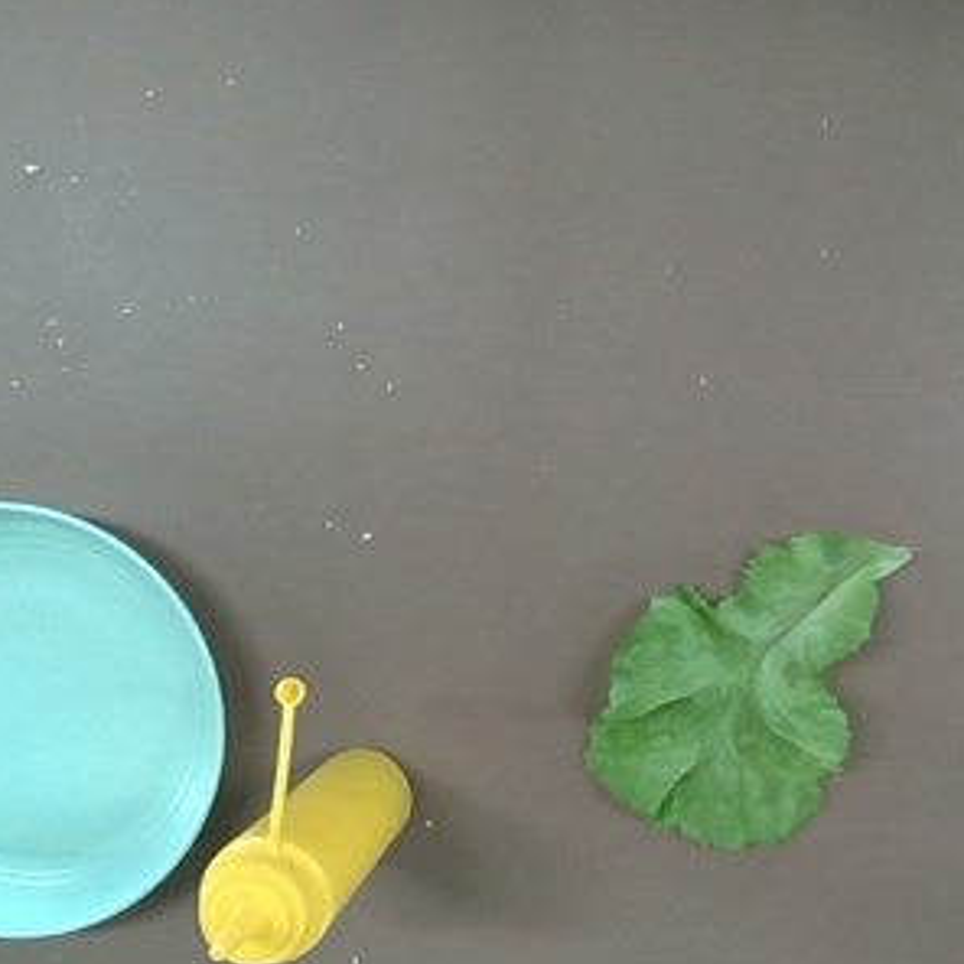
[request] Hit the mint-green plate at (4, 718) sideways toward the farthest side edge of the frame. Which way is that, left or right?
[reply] Right.
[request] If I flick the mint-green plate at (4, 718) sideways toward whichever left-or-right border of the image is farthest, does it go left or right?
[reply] Right.
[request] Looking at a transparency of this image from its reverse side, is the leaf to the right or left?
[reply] Left.
